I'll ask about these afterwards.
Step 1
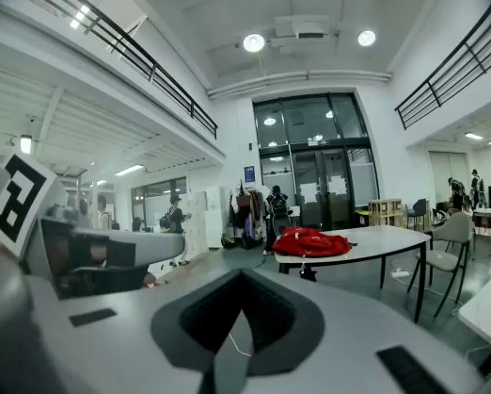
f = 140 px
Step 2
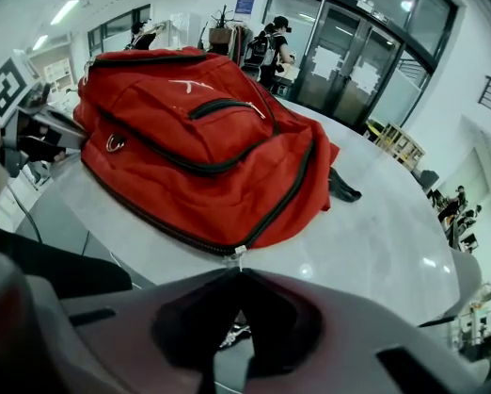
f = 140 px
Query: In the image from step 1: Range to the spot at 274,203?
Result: Approximately 2.68 meters.
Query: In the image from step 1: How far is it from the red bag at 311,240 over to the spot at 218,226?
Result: Around 3.06 meters.
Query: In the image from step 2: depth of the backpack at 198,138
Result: That's 0.13 meters.
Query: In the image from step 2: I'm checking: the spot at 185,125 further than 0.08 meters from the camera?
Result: Yes.
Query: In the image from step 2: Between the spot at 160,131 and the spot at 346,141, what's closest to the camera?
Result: The spot at 160,131, I think.
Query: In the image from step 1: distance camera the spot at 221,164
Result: It's roughly 4.15 meters from the lens.
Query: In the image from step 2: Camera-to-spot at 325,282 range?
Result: 0.12 meters.
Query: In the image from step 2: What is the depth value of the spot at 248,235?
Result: I'd estimate 0.12 meters.
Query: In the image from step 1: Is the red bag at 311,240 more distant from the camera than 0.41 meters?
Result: Yes.
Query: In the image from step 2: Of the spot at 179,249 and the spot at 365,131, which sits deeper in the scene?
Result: My answer is the spot at 365,131.
